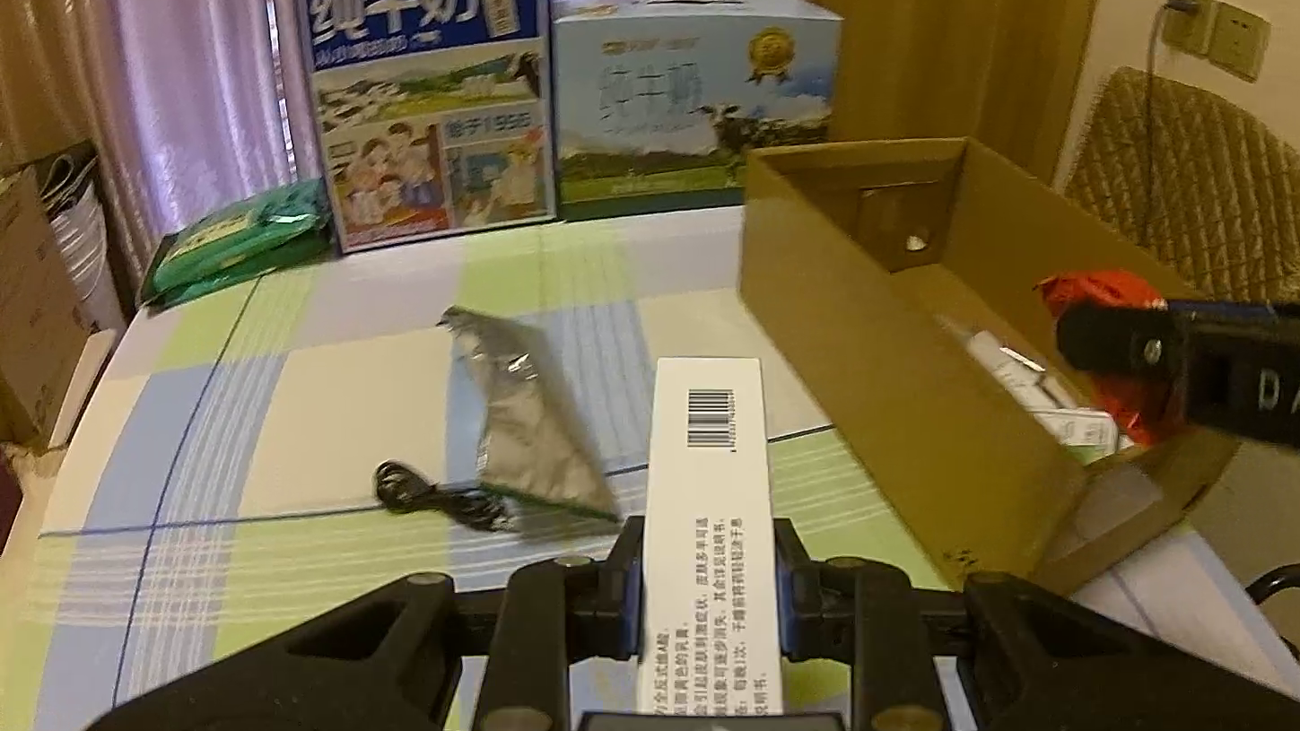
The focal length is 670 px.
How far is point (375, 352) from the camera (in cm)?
47.0
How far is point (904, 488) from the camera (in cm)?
36.5
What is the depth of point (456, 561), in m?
0.341
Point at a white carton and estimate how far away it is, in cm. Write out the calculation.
Position in the image: (710, 506)
Edge pixels: (644, 536), (773, 536)
Size in pixels = 773 - 644 = 129 px
Actual size: about 2.5 cm
Distance = focal length * actual size / size in pixels = 670 * 2.5 / 129 = 13.0 cm
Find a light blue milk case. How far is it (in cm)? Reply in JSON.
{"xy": [692, 100], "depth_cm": 59.3}
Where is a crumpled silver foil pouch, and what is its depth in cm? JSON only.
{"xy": [530, 423], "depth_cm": 35.5}
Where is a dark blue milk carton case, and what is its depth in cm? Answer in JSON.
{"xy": [431, 91], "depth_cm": 51.2}
